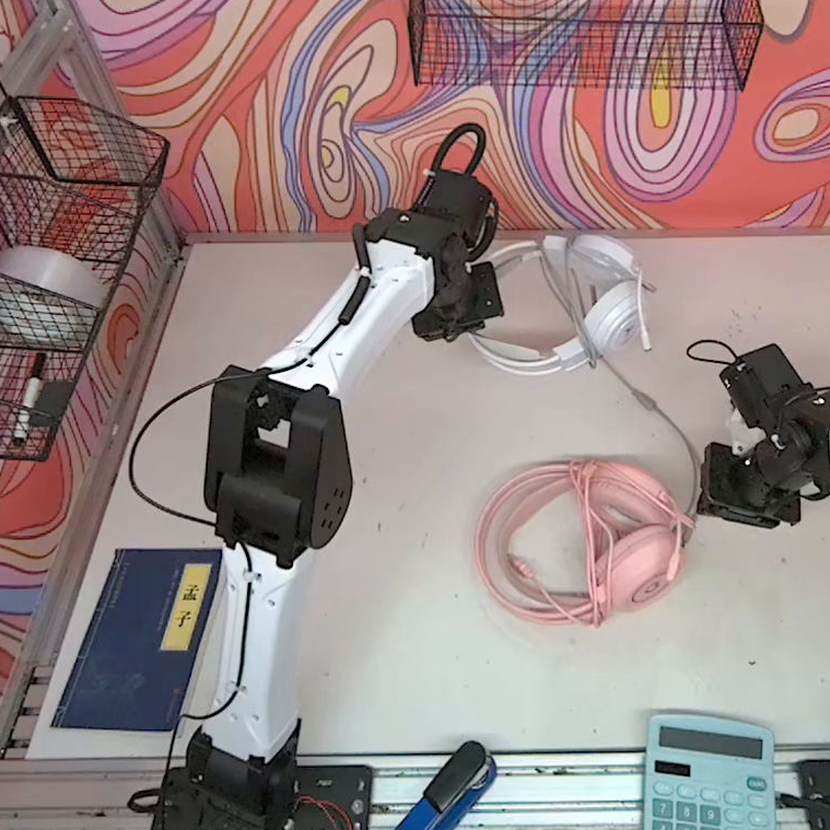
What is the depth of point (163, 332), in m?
1.13
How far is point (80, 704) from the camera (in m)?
0.80
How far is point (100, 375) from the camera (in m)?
1.07
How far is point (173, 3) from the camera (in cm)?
98.9
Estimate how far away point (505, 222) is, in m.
1.28
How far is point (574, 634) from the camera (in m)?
0.85
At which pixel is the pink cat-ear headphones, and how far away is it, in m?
(636, 534), 0.828 m
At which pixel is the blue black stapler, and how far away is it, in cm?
(472, 770), 72.2 cm
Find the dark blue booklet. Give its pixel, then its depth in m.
(135, 652), 0.830 m
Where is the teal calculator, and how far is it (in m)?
(710, 783), 0.742 m
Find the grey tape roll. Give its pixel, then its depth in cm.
(54, 299), 71.3 cm
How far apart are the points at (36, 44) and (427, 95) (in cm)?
46.5
